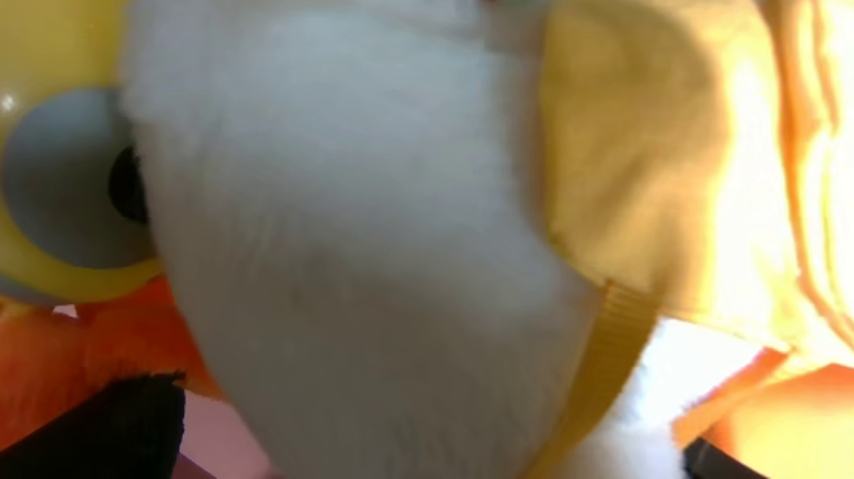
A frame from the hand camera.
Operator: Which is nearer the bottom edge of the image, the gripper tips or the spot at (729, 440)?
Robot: the spot at (729, 440)
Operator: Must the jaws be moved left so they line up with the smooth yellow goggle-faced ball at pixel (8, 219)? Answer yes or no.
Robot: yes
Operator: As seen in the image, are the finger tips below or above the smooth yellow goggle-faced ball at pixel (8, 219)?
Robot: below
